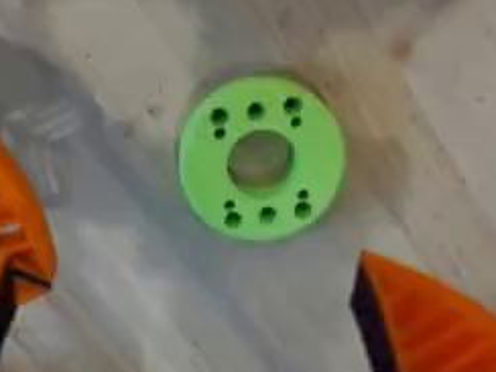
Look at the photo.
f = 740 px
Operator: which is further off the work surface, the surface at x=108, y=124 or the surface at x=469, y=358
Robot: surface at x=469, y=358
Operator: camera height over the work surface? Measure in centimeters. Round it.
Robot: 41
